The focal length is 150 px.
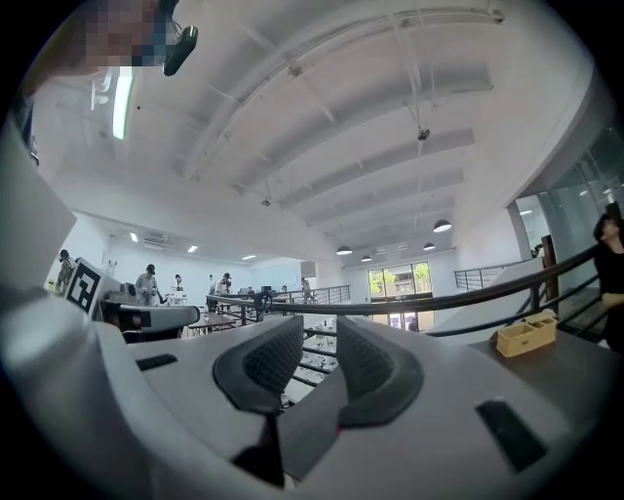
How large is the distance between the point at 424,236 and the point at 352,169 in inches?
173.33

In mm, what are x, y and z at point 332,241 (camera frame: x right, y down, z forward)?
(771, -182, 7353)

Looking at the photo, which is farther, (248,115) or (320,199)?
(320,199)

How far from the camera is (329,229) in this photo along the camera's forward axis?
629.1 cm

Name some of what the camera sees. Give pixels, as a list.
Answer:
- box (526,336)

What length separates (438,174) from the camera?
125.79 inches

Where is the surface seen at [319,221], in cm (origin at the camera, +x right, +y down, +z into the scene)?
(6.1, -91.8, 552.5)

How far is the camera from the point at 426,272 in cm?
502.9

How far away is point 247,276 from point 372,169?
589.2cm

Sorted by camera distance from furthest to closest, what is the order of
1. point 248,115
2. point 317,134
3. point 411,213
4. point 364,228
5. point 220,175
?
1. point 364,228
2. point 411,213
3. point 220,175
4. point 317,134
5. point 248,115

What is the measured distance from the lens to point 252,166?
2.844 m

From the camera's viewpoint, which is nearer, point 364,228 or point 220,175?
point 220,175

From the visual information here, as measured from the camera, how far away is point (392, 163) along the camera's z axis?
2.906 meters

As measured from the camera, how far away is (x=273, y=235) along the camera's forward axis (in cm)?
436.2

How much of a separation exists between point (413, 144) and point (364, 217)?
121.87 inches

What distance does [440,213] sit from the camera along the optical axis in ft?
15.016

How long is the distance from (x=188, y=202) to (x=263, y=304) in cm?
294.5

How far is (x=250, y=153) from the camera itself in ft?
8.208
